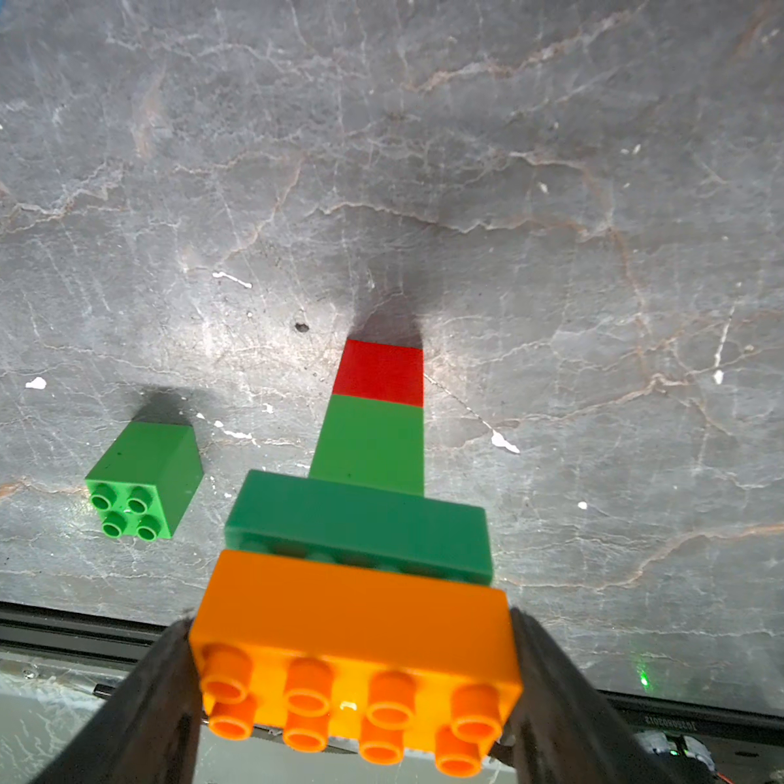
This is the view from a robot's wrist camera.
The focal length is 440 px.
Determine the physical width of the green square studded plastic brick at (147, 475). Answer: I'd estimate 0.048m.
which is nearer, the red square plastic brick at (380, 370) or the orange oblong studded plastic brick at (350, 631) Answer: The orange oblong studded plastic brick.
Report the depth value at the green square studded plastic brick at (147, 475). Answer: 0.186m, roughly.
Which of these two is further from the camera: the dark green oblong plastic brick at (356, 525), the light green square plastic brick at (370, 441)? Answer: The light green square plastic brick is deeper.
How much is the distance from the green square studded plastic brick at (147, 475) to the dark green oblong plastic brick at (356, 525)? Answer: My estimate is 0.120m.
